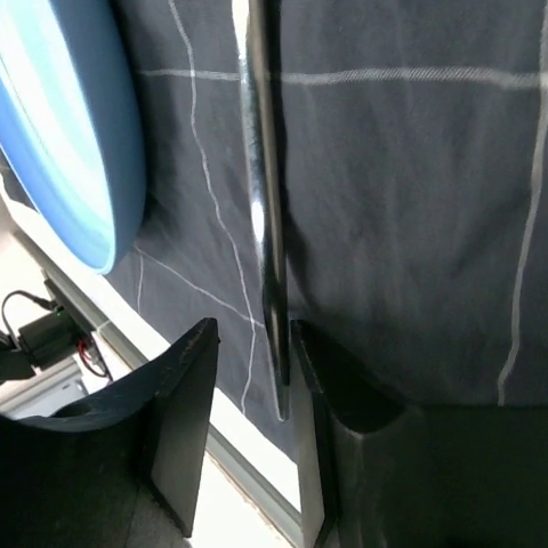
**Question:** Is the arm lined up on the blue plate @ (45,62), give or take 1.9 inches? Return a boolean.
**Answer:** False

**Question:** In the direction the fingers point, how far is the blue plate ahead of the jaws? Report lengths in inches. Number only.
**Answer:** 5.2

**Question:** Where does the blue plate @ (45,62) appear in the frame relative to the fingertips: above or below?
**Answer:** Above

